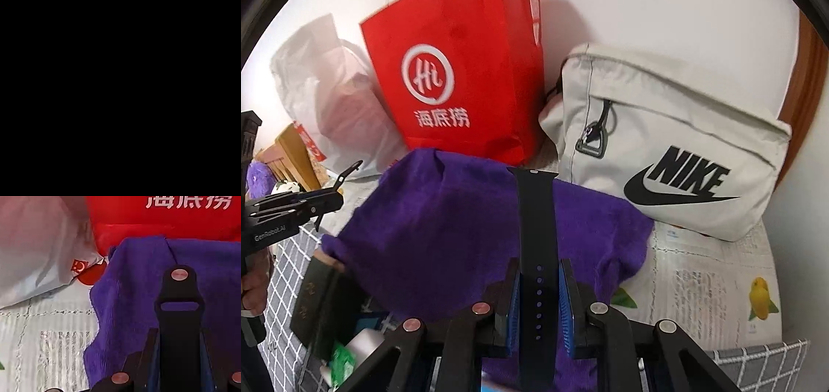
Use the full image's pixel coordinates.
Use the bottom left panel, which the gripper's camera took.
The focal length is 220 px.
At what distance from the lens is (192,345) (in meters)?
0.112

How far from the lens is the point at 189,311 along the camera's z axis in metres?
0.120

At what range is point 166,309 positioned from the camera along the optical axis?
0.426 ft

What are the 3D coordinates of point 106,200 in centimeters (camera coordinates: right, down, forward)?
(-2.0, -9.9, 22.8)

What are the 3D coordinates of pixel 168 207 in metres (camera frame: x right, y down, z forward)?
(0.049, -0.095, 0.227)

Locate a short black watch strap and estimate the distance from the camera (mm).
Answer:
(178, 316), 121 mm

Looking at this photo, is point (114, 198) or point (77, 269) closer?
point (114, 198)

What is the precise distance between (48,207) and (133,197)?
92 millimetres

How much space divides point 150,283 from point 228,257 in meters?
0.104

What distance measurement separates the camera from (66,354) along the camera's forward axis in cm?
22.8

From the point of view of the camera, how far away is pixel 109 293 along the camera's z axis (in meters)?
0.221

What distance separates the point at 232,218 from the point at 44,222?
0.703 ft

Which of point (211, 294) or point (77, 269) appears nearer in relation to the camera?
point (211, 294)

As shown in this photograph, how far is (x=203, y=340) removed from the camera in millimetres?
103

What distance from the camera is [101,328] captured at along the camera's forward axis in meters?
0.203

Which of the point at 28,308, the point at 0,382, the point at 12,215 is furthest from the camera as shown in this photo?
the point at 28,308

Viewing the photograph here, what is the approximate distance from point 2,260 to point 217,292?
0.235 metres

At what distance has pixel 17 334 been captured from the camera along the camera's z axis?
24.5 cm
